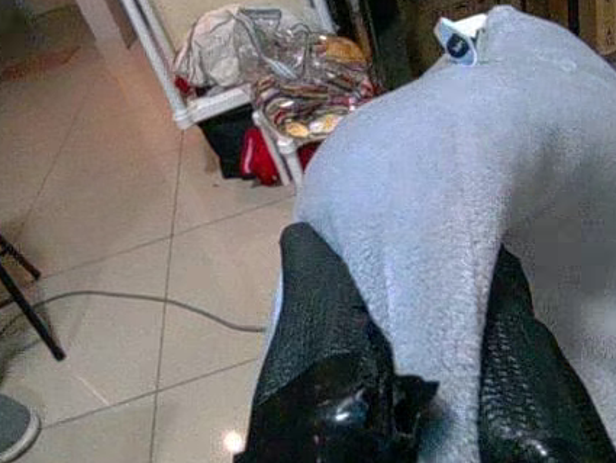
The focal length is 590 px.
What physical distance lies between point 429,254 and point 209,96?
64.55 inches

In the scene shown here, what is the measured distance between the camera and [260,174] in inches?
63.70

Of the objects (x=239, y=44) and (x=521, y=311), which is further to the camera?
(x=239, y=44)

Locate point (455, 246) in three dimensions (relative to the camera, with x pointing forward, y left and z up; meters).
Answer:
(0.066, -0.017, -0.002)

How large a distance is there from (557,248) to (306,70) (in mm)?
1183

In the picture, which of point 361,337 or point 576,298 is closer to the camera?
point 361,337

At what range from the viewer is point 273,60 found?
3.988 feet

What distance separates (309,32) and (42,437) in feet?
3.549

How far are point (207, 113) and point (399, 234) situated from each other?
160.7 centimetres

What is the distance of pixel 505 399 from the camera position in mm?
60

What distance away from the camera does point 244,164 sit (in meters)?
1.611

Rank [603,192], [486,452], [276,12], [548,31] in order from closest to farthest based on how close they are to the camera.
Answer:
[486,452] < [603,192] < [548,31] < [276,12]

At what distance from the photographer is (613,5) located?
4.037 feet

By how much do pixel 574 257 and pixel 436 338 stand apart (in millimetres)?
60

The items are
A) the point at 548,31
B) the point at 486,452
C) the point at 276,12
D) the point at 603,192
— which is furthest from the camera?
the point at 276,12

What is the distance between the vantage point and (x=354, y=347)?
0.211 ft

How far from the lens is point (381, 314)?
0.216ft

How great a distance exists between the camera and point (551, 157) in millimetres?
84

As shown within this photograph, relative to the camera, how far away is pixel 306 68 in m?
1.237

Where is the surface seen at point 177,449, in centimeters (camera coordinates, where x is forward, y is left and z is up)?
(112.5, 23.4, -39.3)

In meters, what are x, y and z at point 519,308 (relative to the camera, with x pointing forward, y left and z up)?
(0.067, -0.024, -0.009)

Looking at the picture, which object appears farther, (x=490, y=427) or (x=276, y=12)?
(x=276, y=12)

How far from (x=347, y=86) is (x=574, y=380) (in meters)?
1.278
